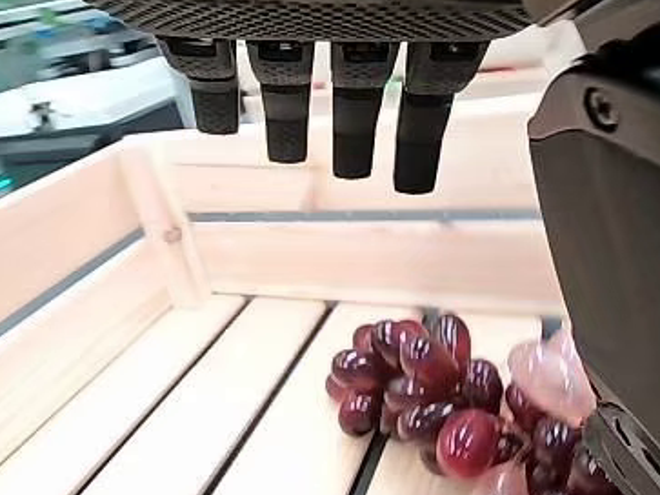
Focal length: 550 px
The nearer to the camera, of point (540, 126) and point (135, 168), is point (540, 126).
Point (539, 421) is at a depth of 8.9in.
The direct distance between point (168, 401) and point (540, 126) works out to 11.4in.
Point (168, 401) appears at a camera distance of 12.5in.
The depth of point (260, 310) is 14.7in.
